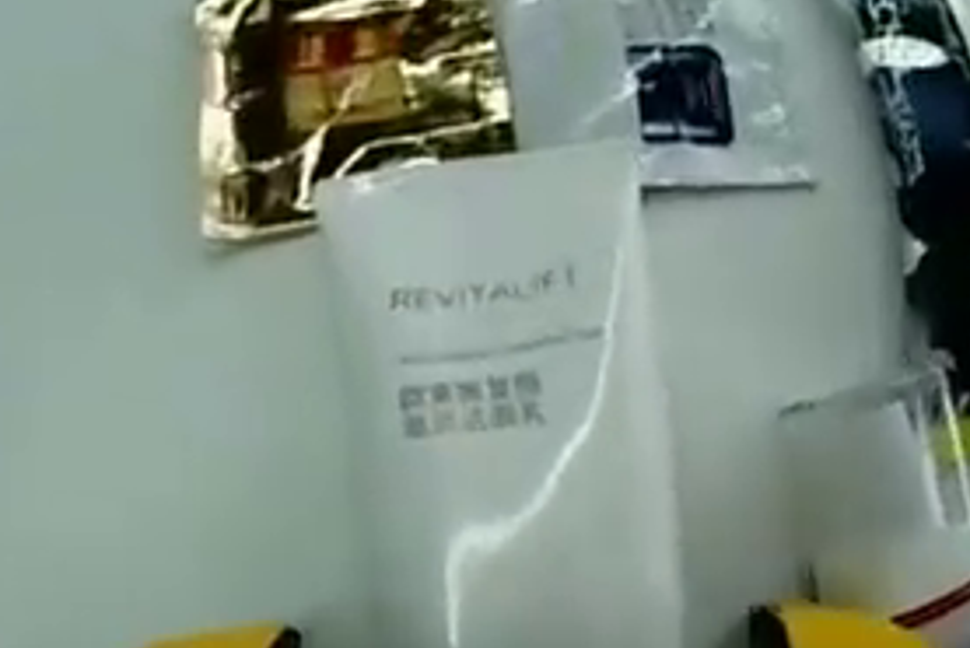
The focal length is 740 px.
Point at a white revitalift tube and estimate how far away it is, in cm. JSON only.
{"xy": [492, 274], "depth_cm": 13.4}
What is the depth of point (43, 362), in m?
0.135
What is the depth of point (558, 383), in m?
0.126
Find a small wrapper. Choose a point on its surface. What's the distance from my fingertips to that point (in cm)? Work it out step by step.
Where the fingertips would meet: at (473, 564), depth ≈ 12.4 cm
Small wrapper: at (344, 68), depth ≈ 15.0 cm
Ahead = object depth − fingertip depth = 15.0 − 12.4 = 2.6 cm
Right of the fingertips ≈ -2.7 cm
Down from the fingertips ≈ -9.4 cm
Straight-line distance = √(ahead² + right² + down²) = √(2.6² + (-2.7)² + (-9.4)²) = 10.1 cm
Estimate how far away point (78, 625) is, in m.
0.122
